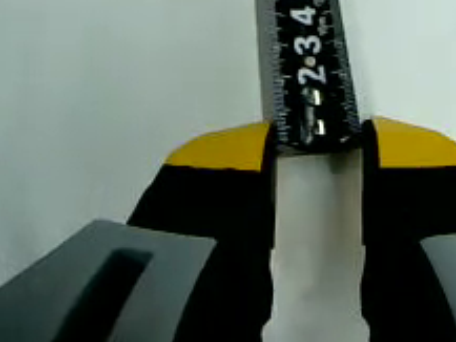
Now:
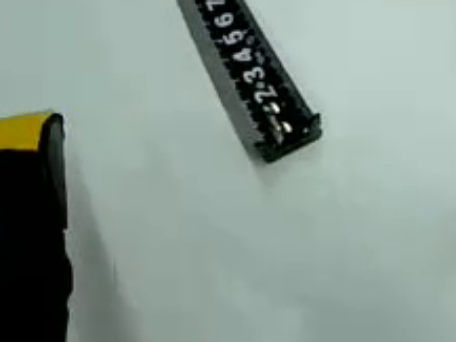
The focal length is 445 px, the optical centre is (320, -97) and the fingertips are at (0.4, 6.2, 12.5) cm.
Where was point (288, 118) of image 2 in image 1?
[327, 116]
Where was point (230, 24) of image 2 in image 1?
out of view
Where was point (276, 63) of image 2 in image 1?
[339, 42]
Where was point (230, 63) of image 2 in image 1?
[283, 21]
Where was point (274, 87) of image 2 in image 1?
[326, 70]
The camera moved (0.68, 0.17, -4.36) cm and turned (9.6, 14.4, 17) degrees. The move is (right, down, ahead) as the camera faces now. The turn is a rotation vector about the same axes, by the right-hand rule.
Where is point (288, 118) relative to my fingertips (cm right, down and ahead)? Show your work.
In image 1: (327, 116)
Lens distortion: large, but it mostly cancels out here
With the camera's turn undone = (327, 116) rotated by (-9.6, -14.4, -17) degrees = (292, 223)
Shift in y = 223 − 118 = 105 px
Pixels from centre = 223 − (-97) = 320 px
Depth = (focal length × move down − pixels from centre × move ahead) / shift = (445 × 0.17 − 320 × (-4.36)) / 105 = (75.65 − (-1395.2)) / 105 = 1470.85 / 105 = 14.0 cm
Right of the camera ≈ -1.1 cm
Down from the camera ≈ 7.3 cm
From the fingertips = (right, down, depth) − fingertips = (-1.1, 7.3, 14.0) − (0.4, 6.2, 12.5) = (-1.5, 1.1, 1.5) cm
If I closed now, would that point be between the fingertips? no
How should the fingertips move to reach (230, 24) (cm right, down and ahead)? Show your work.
In image 1: out of view, so can't triangulate
Depth ≈ 18.2 cm
Right of the camera ≈ -3.8 cm
Down from the camera ≈ 5.1 cm
From the fingertips = (right, down, depth) − fingertips = (-3.8, 5.1, 18.2) − (0.4, 6.2, 12.5) = (-4.2, -1.1, 5.7) cm
If I closed now, would that point be between the fingertips? no
